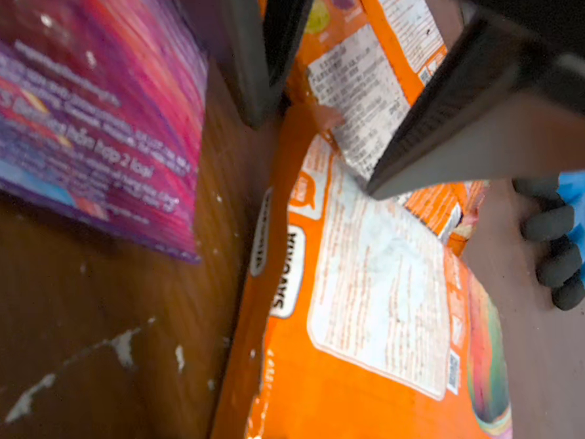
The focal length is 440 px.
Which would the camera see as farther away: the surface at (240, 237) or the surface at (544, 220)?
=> The surface at (544, 220).
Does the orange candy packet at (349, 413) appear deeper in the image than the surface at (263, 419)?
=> Yes.
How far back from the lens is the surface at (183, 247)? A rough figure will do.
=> About 102 millimeters.
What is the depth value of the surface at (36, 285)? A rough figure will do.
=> About 82 millimeters.
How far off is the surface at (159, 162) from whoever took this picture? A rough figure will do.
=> About 97 millimeters.
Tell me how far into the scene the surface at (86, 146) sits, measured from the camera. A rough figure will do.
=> About 85 millimeters.
